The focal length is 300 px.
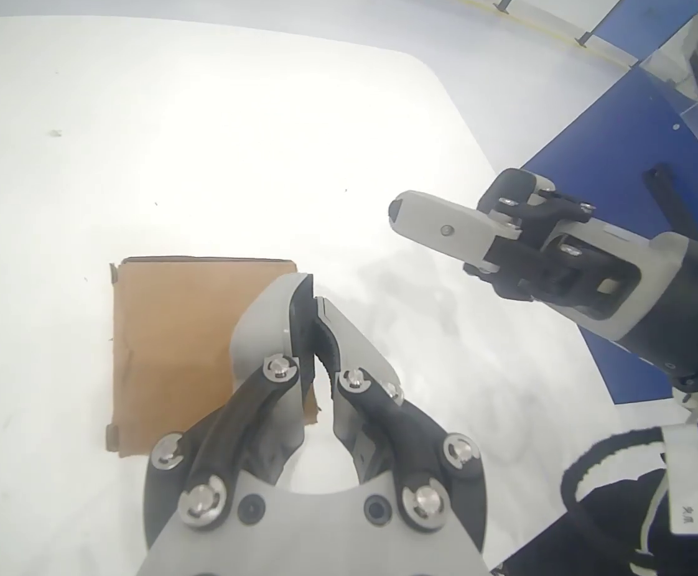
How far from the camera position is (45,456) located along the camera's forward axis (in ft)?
0.449

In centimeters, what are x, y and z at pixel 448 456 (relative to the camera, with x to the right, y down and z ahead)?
(2.4, 4.0, 7.0)

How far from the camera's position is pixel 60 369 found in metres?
0.157

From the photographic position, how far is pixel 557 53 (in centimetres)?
310.9

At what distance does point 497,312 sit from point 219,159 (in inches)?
12.14

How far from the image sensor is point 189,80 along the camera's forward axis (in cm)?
29.0

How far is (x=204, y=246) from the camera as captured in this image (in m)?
0.226

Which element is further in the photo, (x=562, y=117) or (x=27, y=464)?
(x=562, y=117)

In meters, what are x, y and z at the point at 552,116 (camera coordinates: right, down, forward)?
(1.527, -1.292, 2.347)

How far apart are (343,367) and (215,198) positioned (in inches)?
8.53

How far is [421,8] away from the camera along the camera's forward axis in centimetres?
242.5

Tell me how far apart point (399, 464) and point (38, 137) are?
0.342 meters

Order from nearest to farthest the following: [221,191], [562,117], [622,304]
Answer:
[622,304] → [221,191] → [562,117]

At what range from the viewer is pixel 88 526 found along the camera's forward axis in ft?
0.434

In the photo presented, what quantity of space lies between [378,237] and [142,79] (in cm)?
27.9

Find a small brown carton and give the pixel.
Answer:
(179,343)

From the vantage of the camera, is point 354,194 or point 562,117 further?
point 562,117

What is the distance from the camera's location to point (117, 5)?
4.319 ft
